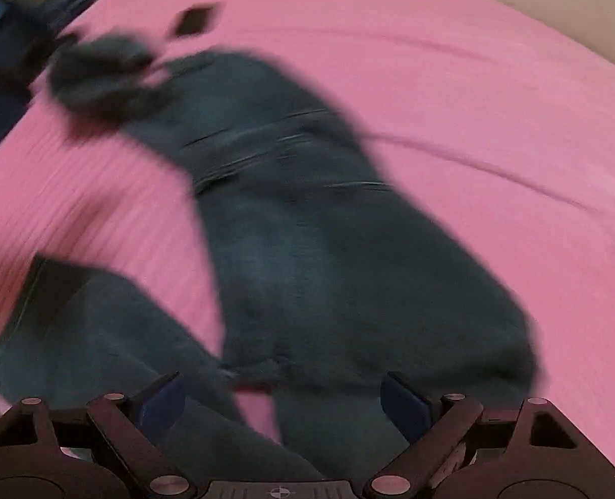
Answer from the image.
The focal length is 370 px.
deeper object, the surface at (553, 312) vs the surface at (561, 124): The surface at (561, 124)
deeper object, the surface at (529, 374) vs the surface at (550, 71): The surface at (550, 71)
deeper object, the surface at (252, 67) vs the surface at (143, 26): The surface at (143, 26)
